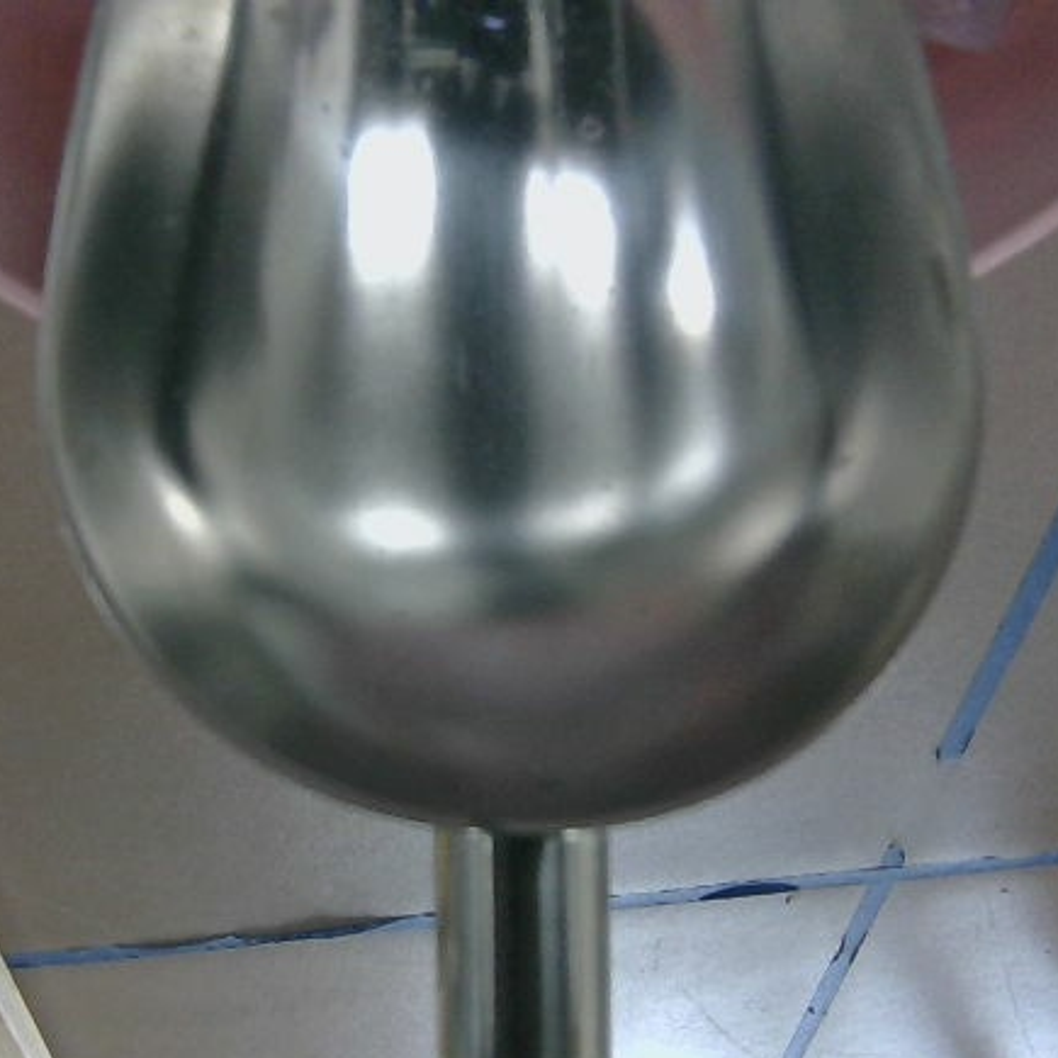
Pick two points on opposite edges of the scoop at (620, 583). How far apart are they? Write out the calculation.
Real size: about 8.7 cm
Opposite edges: (91, 583), (937, 583)
Size in pixels = 937 - 91 = 846 px
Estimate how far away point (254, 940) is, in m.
0.421
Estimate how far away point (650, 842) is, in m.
0.408
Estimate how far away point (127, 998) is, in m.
0.440
